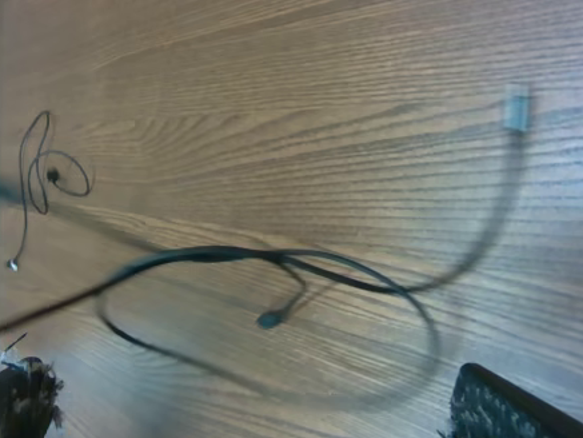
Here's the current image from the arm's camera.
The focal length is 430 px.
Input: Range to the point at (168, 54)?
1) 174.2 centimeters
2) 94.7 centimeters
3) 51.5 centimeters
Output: 3
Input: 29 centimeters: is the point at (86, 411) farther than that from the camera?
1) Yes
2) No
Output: 1
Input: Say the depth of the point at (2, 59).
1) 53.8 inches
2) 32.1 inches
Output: 2
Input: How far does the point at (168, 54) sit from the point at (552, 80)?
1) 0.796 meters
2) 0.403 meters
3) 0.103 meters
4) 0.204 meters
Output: 2
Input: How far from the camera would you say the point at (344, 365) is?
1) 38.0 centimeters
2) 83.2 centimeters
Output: 1
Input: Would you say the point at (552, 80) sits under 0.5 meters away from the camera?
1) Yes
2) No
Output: 1
